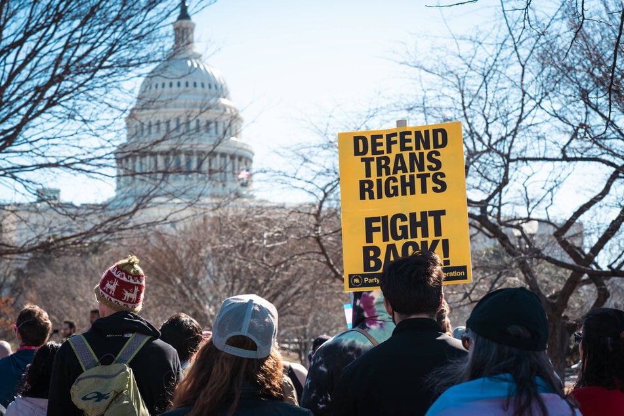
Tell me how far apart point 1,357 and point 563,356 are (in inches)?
301

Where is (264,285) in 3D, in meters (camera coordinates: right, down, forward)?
(-1.43, 2.31, 23.69)

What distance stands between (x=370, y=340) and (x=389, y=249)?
5.72ft

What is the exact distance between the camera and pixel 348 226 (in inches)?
237

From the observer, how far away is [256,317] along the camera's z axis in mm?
3020

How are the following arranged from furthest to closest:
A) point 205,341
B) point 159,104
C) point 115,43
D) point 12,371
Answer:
point 159,104
point 115,43
point 12,371
point 205,341

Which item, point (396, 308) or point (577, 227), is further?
point (577, 227)

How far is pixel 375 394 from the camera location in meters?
3.26

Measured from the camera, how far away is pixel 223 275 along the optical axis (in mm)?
25922

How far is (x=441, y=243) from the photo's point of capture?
5.92 meters

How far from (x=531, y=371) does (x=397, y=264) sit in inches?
38.4

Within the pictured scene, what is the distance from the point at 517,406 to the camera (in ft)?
8.16

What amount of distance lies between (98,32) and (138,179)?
7.04ft

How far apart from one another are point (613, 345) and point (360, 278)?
2.49m

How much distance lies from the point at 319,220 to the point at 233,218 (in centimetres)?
740

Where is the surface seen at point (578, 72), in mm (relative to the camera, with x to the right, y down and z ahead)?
(3130, -1592, 9305)

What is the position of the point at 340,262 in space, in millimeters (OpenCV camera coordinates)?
(680, 1290, 18641)

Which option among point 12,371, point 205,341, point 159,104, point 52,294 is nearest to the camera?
point 205,341

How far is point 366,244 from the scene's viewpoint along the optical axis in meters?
6.00

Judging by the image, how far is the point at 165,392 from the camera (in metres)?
4.09

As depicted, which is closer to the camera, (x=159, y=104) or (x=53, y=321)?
(x=159, y=104)

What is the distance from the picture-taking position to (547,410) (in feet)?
8.30

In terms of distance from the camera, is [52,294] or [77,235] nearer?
[77,235]
